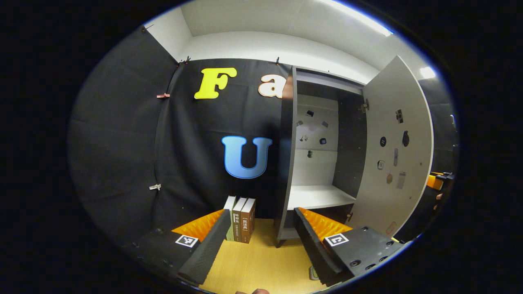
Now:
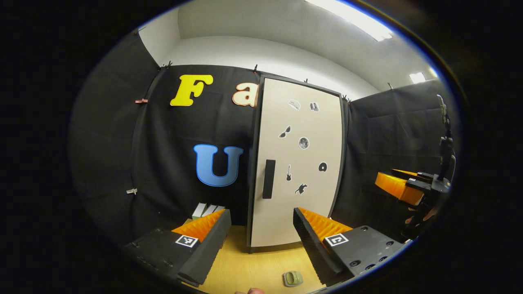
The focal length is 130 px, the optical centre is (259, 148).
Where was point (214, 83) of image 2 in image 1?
[238, 76]
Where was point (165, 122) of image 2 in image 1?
[190, 116]
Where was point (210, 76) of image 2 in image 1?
[233, 69]
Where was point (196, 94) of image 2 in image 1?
[221, 87]
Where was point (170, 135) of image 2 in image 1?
[196, 128]
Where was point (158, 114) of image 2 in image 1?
[182, 108]
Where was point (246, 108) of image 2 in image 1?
[272, 99]
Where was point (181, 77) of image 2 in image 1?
[203, 71]
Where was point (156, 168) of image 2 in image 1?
[182, 162]
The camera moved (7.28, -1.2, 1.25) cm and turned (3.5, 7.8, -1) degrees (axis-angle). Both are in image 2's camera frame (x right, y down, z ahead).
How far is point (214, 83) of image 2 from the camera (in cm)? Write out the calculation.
Match in image 1: (238, 76)
Lens distortion: too large to triangulate
Depth ≈ 78.7 cm
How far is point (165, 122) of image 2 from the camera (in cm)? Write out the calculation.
Match in image 1: (190, 116)
Lens distortion: too large to triangulate
Depth ≈ 69.6 cm
